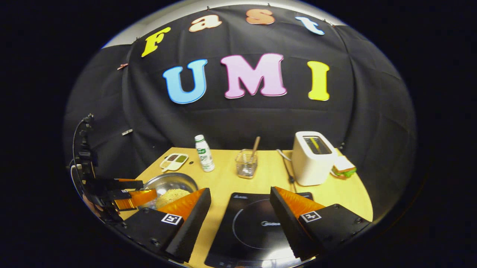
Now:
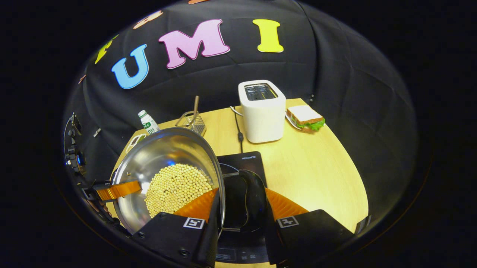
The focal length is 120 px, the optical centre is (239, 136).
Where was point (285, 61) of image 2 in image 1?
[327, 109]
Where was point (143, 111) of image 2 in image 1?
[200, 137]
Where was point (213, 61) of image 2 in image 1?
[269, 101]
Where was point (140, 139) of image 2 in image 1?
[180, 158]
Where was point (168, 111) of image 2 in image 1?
[217, 140]
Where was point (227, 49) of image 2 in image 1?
[284, 92]
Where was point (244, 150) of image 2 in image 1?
[297, 191]
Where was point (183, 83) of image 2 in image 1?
[237, 116]
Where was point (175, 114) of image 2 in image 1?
[222, 144]
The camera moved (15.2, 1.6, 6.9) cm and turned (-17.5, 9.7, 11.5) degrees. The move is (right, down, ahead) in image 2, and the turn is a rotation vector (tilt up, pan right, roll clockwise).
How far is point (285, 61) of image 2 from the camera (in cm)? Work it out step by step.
Match in image 1: (327, 109)
Lens distortion: too large to triangulate
Depth ~ 57.1 cm
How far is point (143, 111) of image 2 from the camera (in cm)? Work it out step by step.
Match in image 1: (200, 137)
Lens distortion: too large to triangulate
Depth ~ 38.0 cm
